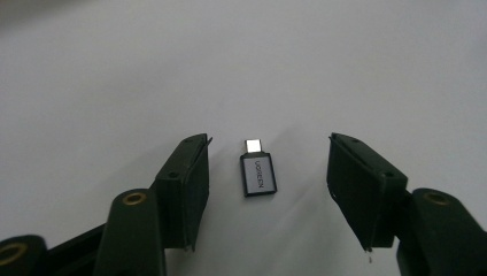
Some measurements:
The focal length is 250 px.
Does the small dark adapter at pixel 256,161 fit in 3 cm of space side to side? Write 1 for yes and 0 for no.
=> 1
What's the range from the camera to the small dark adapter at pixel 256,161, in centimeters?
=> about 11.4 cm
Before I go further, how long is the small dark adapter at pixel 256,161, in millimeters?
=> about 27 mm
